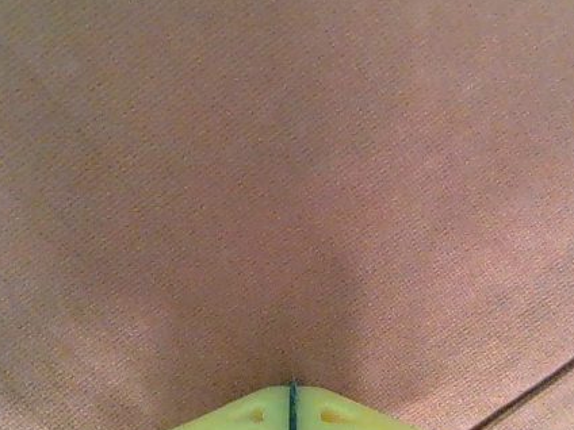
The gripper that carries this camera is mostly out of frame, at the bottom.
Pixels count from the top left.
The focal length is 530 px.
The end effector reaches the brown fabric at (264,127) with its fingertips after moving 0 cm left, 5 cm up and 1 cm forward.
